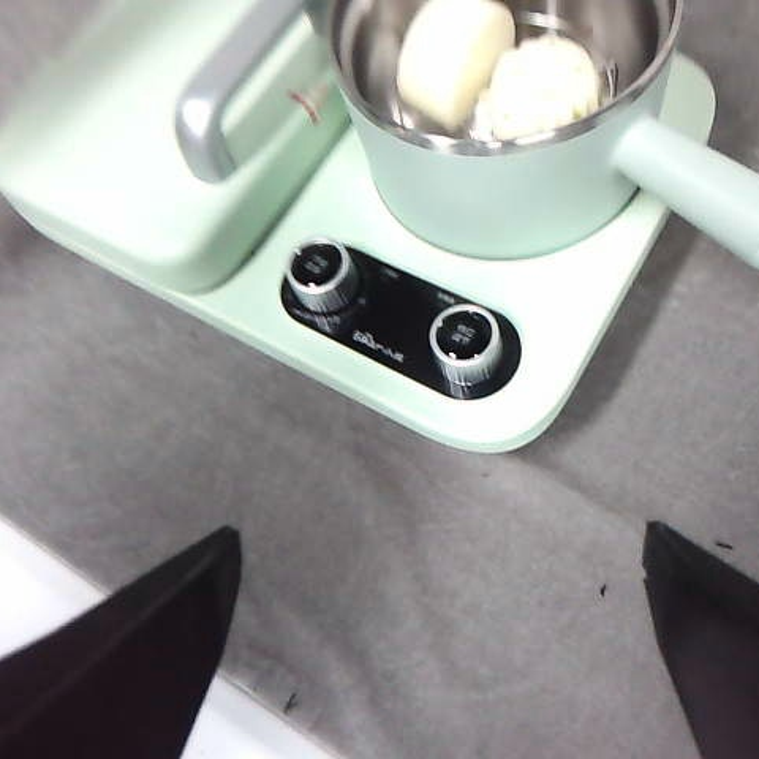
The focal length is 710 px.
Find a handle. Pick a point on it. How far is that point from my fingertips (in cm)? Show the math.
Where the fingertips would meet: at (446, 548), depth: about 12.3 cm
Handle: at (739, 206), depth: about 28.3 cm
Forward = object depth - fingertip depth = 28.3 - 12.3 = 16.0 cm
Right of the fingertips: about 11.7 cm
Down from the fingertips: about -9.7 cm
Straight-line distance = sqrt(forward^2 + right^2 + down^2) = sqrt(16.0^2 + 11.7^2 + (-9.7)^2) = 22.1 cm
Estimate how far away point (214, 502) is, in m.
0.39
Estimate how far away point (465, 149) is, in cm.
29.2
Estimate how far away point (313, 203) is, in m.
0.39
